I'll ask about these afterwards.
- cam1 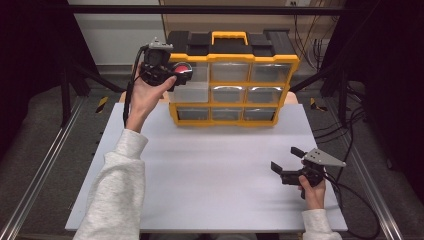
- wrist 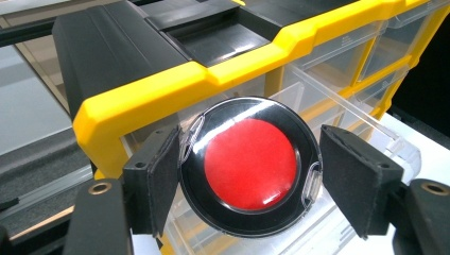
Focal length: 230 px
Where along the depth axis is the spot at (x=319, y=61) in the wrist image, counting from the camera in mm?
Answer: Along the camera's viewing axis, the spot at (x=319, y=61) in the wrist image is 180 mm out.
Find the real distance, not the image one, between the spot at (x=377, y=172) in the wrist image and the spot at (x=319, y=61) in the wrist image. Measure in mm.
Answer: The distance separating the spot at (x=377, y=172) in the wrist image and the spot at (x=319, y=61) in the wrist image is roughly 133 mm.
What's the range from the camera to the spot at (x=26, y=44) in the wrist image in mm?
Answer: Relative to the camera, the spot at (x=26, y=44) in the wrist image sits at a depth of 1013 mm.
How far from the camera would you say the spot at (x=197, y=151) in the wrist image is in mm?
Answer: The distance between the lens and the spot at (x=197, y=151) in the wrist image is 87 mm.
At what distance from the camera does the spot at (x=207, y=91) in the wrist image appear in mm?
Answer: Measured from the camera, the spot at (x=207, y=91) in the wrist image is 130 mm away.
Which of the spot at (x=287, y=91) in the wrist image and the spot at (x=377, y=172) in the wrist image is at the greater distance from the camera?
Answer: Of the spot at (x=287, y=91) in the wrist image and the spot at (x=377, y=172) in the wrist image, the more distant from the viewpoint is the spot at (x=287, y=91) in the wrist image.
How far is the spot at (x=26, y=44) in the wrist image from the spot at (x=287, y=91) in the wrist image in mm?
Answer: The segment joining the spot at (x=26, y=44) in the wrist image and the spot at (x=287, y=91) in the wrist image has a length of 1305 mm.
